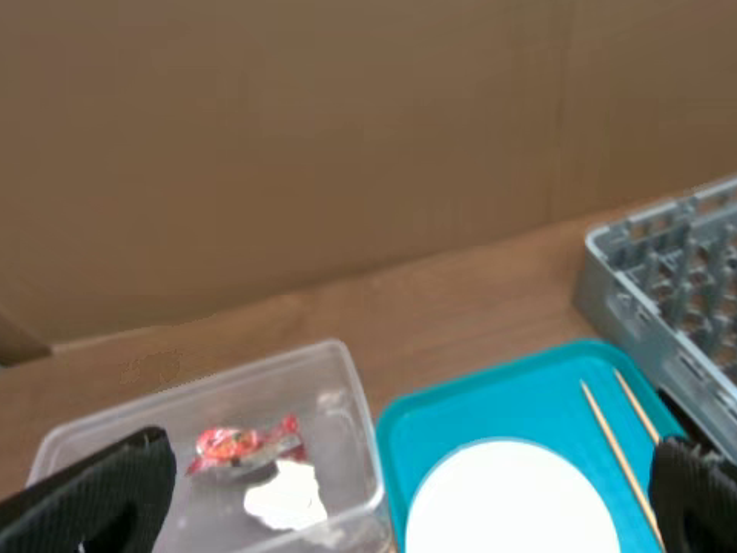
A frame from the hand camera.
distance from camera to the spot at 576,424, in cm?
It's about 51.6 cm away.
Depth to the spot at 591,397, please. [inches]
Maybe 20.9 in.
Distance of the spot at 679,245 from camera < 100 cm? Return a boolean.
True
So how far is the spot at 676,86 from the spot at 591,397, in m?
roughly 0.420 m
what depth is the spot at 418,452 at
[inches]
21.0 in, roughly.
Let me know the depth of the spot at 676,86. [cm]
Looks like 61.3 cm.
